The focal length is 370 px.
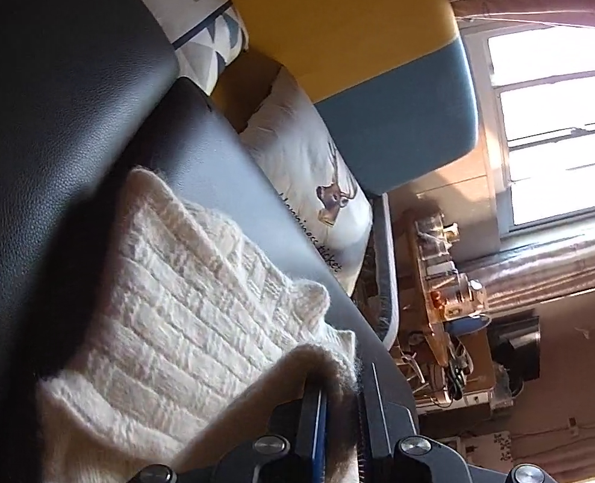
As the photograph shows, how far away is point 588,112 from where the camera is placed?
1.104m

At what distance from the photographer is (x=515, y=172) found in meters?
1.411

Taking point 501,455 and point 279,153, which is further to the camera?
point 501,455

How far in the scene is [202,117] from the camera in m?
0.308

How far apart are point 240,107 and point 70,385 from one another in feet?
2.319

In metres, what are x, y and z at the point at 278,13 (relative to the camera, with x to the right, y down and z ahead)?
(-0.053, -0.488, 0.684)

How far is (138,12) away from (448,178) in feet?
4.469

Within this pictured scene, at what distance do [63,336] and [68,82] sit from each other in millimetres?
150

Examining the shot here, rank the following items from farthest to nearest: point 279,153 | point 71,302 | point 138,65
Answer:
1. point 279,153
2. point 138,65
3. point 71,302

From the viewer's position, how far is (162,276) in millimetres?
184

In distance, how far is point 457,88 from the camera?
2.820 ft

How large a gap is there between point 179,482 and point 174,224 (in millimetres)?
153

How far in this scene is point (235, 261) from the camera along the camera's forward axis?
24.6 centimetres

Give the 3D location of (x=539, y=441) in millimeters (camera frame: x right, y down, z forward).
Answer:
(1927, 1593, 2184)

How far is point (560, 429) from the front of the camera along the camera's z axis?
2.137 meters

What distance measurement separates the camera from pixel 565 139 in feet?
4.010

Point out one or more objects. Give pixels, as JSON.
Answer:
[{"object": "black leather seat", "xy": [8, 104]}]

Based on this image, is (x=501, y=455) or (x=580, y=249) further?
(x=501, y=455)
